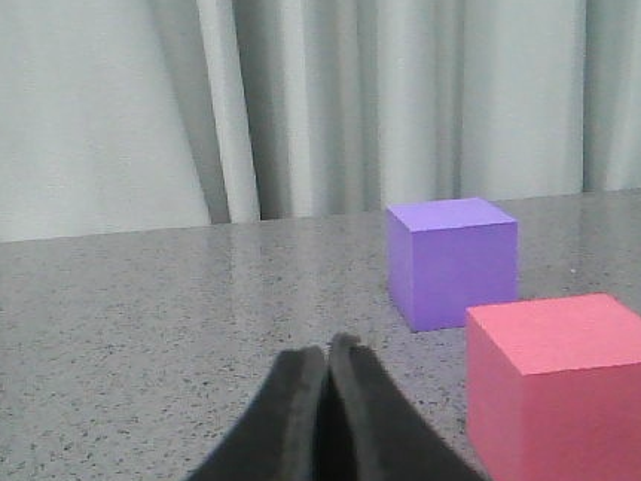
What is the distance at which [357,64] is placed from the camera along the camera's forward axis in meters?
0.659

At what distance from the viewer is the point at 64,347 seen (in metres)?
0.422

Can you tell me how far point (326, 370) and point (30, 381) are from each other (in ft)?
1.026

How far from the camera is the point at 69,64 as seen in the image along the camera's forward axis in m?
0.611

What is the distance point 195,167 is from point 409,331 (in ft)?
1.040

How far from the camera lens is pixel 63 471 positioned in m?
0.303

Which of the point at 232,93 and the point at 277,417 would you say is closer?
the point at 277,417

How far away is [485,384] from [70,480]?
0.169 m

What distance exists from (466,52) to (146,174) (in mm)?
312

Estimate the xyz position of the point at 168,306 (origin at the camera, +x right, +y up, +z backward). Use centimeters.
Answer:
(-9.8, -4.2, -47.4)

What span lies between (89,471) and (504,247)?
0.785ft

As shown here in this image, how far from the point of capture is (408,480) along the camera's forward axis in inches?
3.03

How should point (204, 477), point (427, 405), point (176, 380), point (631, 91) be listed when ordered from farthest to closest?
1. point (631, 91)
2. point (176, 380)
3. point (427, 405)
4. point (204, 477)

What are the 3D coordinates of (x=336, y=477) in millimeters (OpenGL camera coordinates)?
(2, -32, -101)

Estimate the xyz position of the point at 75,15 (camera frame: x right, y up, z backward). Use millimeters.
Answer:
(-201, 184, -599)

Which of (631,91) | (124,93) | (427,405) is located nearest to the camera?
(427,405)

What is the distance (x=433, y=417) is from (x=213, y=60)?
40.1 cm

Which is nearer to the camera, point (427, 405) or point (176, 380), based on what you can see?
point (427, 405)

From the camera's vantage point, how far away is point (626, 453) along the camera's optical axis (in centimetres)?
24.9

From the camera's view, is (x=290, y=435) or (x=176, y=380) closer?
(x=290, y=435)

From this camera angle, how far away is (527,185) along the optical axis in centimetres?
69.2

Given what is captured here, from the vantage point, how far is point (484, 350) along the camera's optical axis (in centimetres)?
27.4

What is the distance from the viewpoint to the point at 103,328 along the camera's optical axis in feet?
1.460
